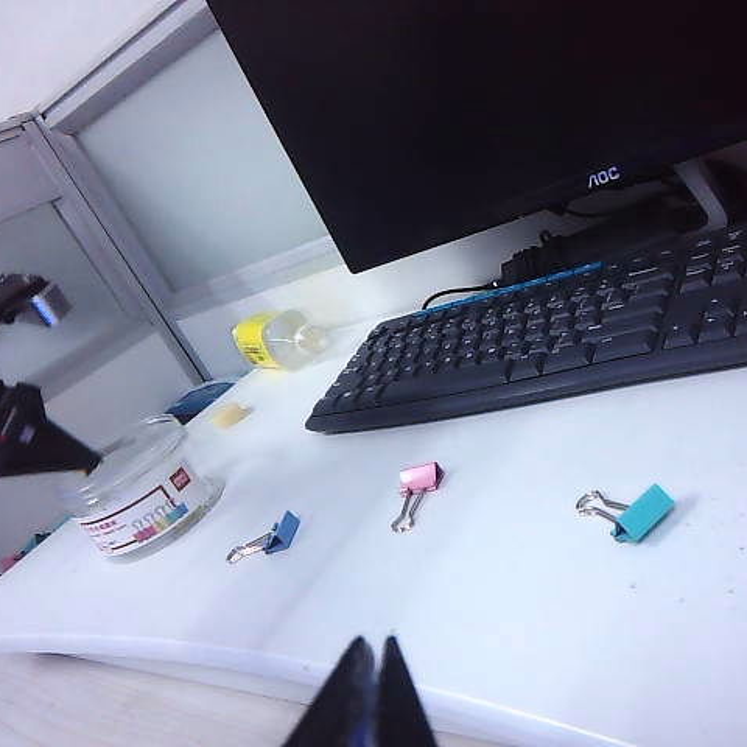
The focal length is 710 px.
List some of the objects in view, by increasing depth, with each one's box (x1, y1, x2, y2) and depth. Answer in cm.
teal binder clip: [576, 484, 674, 543]; 30.0 cm
pink binder clip: [391, 462, 444, 532]; 41.4 cm
blue binder clip: [227, 510, 300, 563]; 43.2 cm
clear plastic jar: [64, 416, 223, 560]; 50.1 cm
clear plastic bottle: [233, 310, 328, 369]; 72.0 cm

